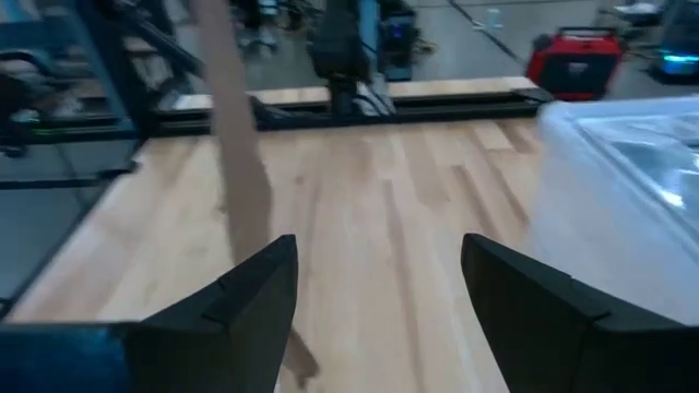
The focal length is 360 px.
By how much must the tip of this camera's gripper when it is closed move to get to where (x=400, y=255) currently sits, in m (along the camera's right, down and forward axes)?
(0.049, 0.052, 0.296)

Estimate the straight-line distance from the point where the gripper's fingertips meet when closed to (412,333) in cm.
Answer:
25.3

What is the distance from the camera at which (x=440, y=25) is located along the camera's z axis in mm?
3657

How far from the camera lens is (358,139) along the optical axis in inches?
23.83

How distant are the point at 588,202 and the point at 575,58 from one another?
2.37 metres

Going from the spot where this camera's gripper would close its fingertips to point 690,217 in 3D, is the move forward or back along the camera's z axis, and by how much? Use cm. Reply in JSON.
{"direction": "forward", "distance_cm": 10.7}

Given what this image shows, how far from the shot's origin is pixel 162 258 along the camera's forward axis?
420 mm

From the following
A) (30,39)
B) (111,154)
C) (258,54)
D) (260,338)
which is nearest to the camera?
(260,338)

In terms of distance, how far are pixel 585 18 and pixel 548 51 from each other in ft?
6.84

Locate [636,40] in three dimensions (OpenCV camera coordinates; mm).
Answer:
(2514, -1341, 3061)

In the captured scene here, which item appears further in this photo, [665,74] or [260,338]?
[665,74]

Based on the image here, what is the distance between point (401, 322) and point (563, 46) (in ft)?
7.97

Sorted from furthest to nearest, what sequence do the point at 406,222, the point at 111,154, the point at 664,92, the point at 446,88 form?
the point at 664,92 → the point at 446,88 → the point at 111,154 → the point at 406,222

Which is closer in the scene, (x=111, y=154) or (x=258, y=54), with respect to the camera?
(x=111, y=154)

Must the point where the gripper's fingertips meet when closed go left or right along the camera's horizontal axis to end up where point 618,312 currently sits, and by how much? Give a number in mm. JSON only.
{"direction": "right", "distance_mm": 37}

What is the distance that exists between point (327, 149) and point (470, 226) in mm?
267

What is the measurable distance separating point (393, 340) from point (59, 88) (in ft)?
6.93

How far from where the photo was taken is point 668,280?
216mm

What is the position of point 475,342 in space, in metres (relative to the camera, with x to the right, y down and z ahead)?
(0.116, 0.135, 0.320)

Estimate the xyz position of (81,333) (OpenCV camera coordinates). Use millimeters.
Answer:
(-26, 13, 34)

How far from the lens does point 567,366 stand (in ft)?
0.21

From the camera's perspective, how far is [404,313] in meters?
0.35

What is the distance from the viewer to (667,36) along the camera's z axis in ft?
9.06

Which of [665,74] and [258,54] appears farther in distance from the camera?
[258,54]

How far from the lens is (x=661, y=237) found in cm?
21.0

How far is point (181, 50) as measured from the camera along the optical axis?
1.843ft

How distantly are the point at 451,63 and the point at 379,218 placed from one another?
278.3 centimetres
